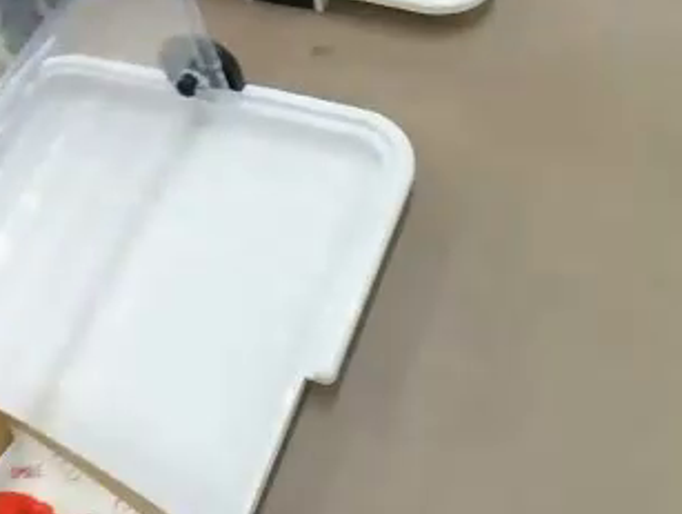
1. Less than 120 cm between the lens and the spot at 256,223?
Yes
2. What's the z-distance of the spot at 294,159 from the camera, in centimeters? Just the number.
51.9
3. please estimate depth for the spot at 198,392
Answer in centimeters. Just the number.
44.5
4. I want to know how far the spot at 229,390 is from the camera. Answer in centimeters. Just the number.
44.5
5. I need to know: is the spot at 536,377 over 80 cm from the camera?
No
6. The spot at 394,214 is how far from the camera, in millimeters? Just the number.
471
